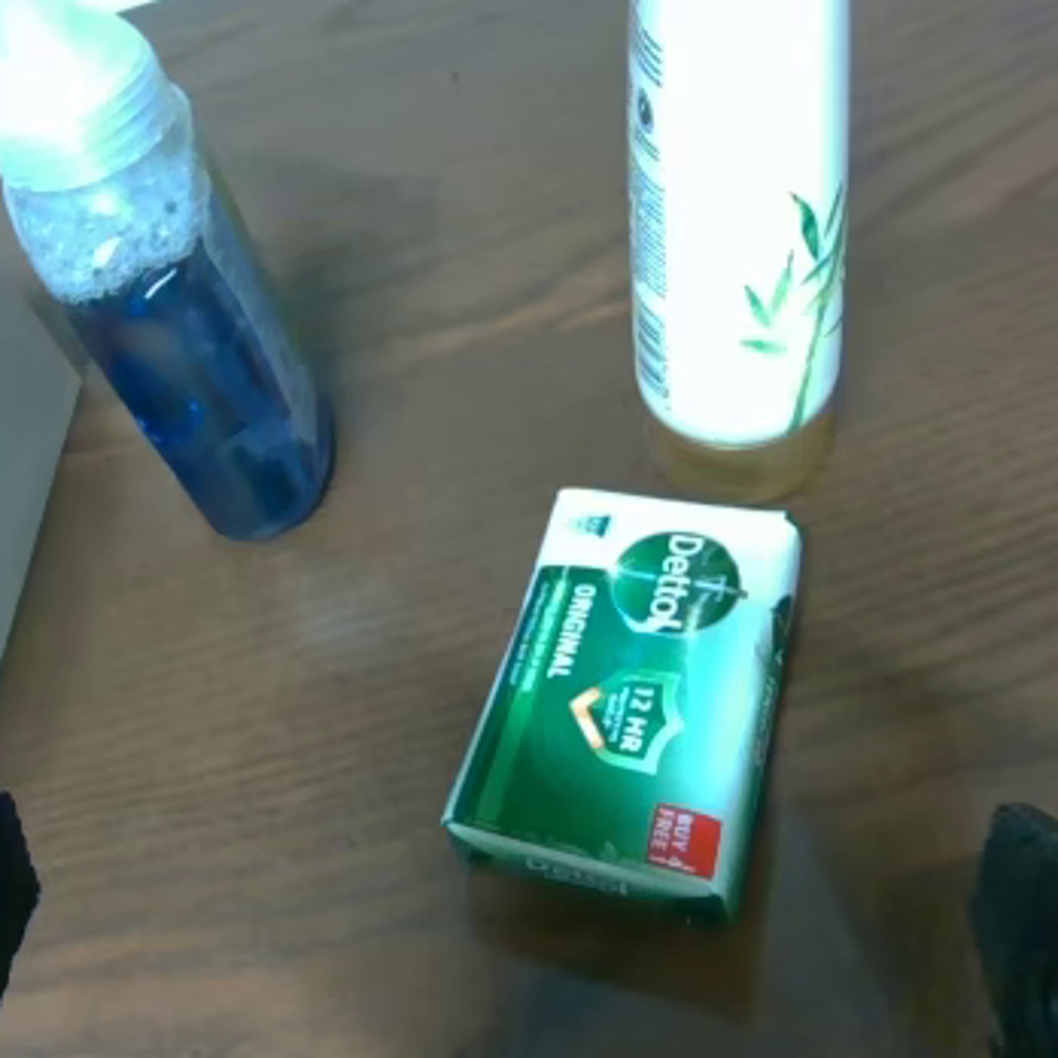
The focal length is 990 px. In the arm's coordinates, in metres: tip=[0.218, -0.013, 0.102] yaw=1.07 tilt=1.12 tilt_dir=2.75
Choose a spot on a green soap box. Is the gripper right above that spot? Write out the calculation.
Green soap box: pixel (633, 700)
Spot straight below the gripper: below the image
Error right in the image ≈ 0.009 m
Error up in the image ≈ 0.064 m
Image right, in the arm's axes = (cos(yaw), sin(yaw)) = (cos(1.07), sin(1.07)) = (0.480, 0.877)
Image up, in the arm's axes = (-sin(yaw), cos(yaw)) = (-0.877, 0.480)
Move = error right × image right + error up × image up = 0.009 × (0.480, 0.877) + 0.064 × (-0.877, 0.480) = (-0.052, 0.039) m
Goal = tip + move = (0.218, -0.013) + (-0.052, 0.039) = (0.166, 0.026) m
Length of the move = √((-0.052)² + 0.039²) = 0.065 m
Lined up (within 0.02 m)? 0.065 ≥ 0.02, so no
